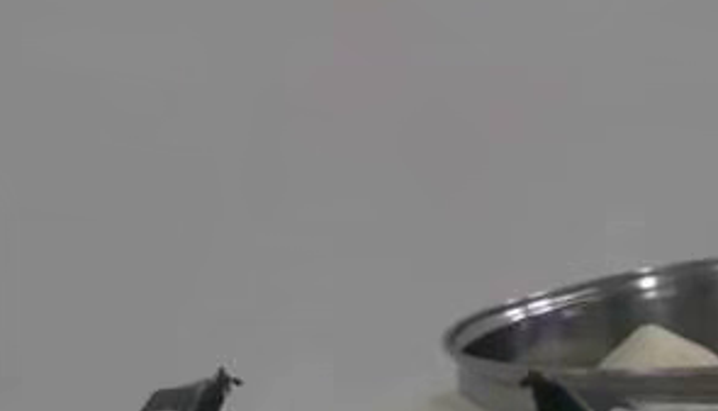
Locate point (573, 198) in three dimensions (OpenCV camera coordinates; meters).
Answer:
(0.188, -0.006, 0.713)

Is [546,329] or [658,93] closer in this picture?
[546,329]

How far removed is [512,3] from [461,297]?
0.258m

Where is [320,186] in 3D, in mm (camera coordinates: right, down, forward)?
(-33, -16, 669)

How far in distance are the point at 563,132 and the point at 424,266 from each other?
0.171 m

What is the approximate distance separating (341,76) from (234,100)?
0.300 feet

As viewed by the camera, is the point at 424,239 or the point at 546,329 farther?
the point at 424,239

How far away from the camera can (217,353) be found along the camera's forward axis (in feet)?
2.139

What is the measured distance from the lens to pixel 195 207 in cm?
64.9

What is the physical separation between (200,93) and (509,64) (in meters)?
0.266

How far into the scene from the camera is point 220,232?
65.3 cm

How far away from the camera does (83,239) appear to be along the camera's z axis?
24.87 inches

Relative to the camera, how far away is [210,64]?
65.2cm

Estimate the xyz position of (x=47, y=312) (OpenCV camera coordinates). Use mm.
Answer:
(-247, 85, 626)

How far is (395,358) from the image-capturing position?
681 mm

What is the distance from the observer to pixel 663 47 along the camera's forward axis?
0.733 metres

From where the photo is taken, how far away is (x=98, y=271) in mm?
634

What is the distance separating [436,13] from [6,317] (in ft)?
1.415

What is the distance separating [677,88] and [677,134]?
4.2 cm

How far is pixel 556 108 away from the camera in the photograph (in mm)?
711

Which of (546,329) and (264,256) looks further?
(264,256)
